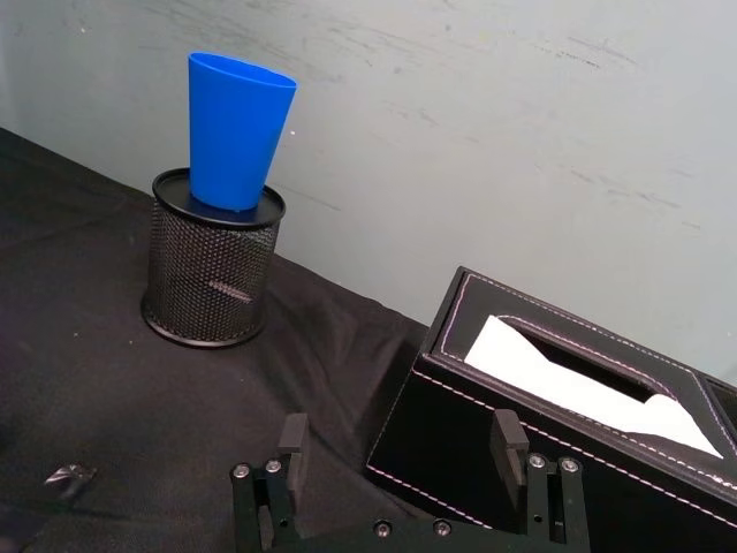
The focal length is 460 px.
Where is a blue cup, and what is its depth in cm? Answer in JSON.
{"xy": [238, 98], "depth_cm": 24.7}
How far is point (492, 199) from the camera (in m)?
0.663
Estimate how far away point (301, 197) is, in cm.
75.8
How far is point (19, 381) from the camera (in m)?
0.245
